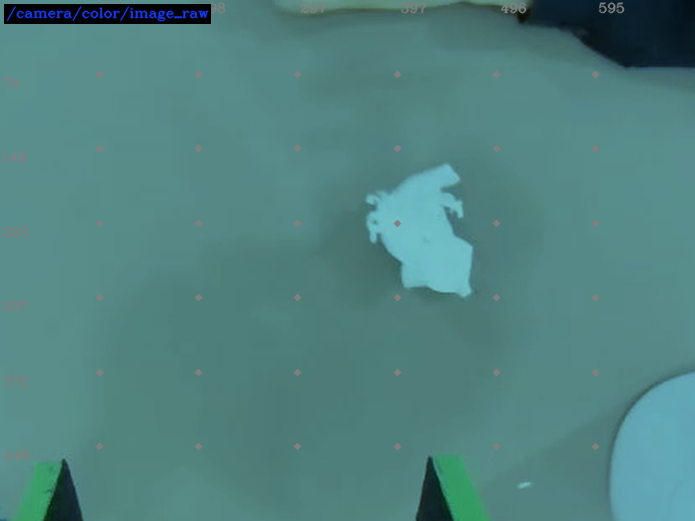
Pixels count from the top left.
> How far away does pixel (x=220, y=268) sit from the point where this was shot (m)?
0.366 m.
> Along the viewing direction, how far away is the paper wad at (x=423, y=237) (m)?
0.353 m.
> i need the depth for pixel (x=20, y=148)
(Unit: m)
0.357 m.
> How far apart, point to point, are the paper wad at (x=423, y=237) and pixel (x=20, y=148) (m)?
0.263 m.
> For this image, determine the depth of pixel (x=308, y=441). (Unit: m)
0.381 m.
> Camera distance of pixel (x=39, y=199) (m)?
0.362 m.
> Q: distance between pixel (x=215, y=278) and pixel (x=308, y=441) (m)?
0.120 m.
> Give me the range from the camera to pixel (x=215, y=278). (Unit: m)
0.367 m.
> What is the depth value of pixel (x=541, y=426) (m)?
0.375 m.
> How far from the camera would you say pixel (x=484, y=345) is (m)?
0.369 m.
